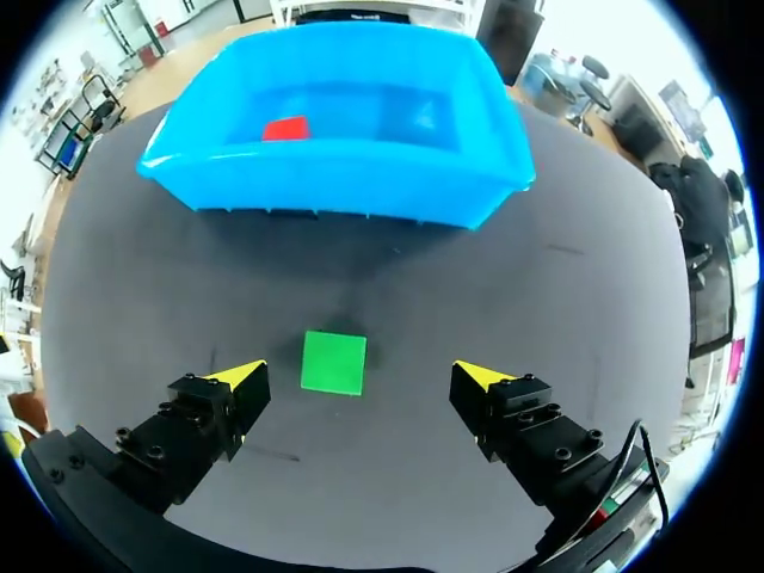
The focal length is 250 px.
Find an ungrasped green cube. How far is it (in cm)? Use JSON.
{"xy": [333, 363], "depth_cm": 11.6}
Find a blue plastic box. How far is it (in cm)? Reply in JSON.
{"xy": [345, 178], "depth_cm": 11.9}
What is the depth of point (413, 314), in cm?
14.9
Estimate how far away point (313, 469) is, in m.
0.127
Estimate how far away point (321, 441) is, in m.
0.132
